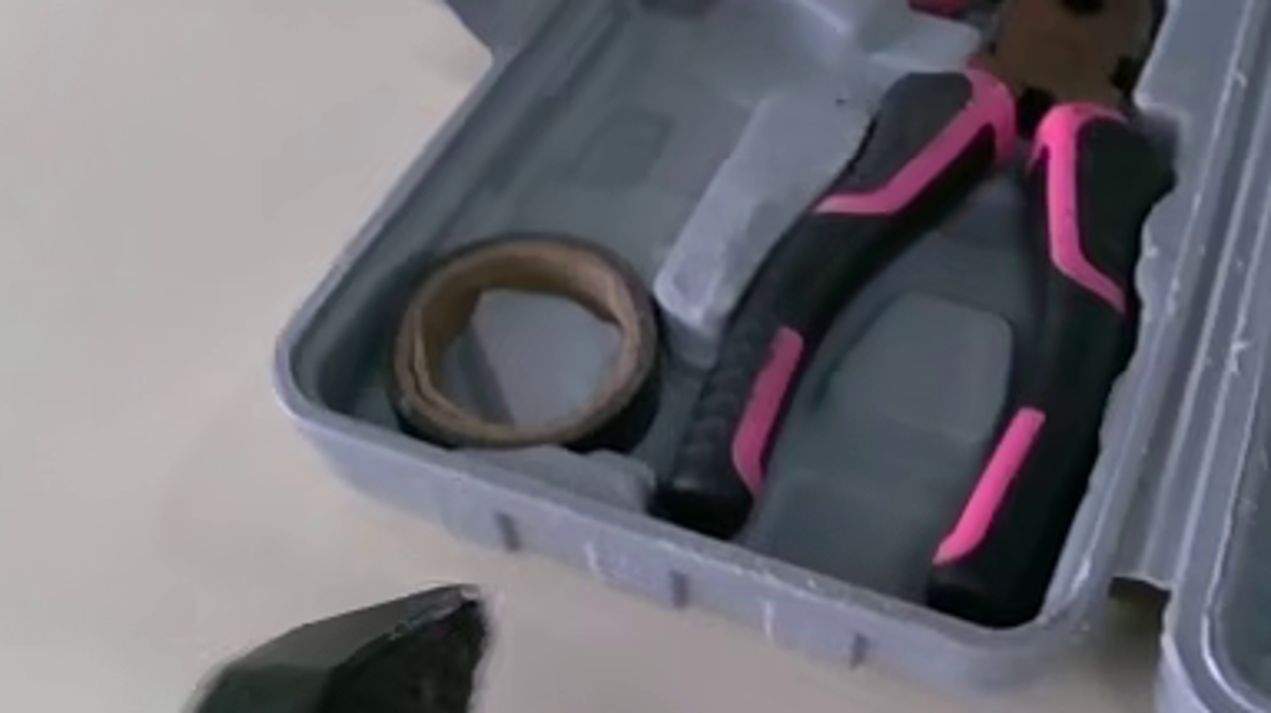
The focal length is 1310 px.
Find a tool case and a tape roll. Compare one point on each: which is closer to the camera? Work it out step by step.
Tool case: at (545, 512), depth ~ 17.3 cm
Tape roll: at (419, 353), depth ~ 19.3 cm
Compare the depths: 17.3 < 19.3
Answer: tool case
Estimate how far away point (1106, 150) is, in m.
0.217
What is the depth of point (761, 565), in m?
0.168
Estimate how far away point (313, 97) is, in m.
0.239
